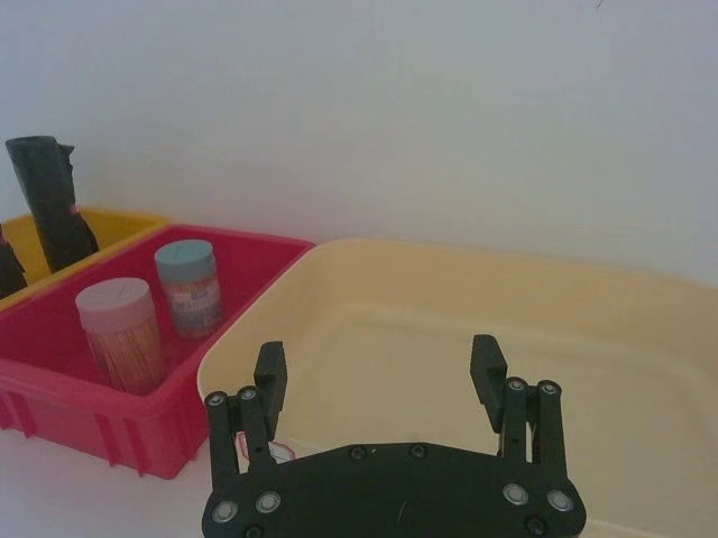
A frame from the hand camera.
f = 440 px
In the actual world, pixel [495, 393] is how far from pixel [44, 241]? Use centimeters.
47.8 cm

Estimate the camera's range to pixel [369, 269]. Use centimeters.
41.9 cm

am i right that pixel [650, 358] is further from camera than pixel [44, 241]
no

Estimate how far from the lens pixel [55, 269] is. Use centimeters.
45.6 cm

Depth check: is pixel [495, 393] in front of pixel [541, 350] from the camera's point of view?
yes

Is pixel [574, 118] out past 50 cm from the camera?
no

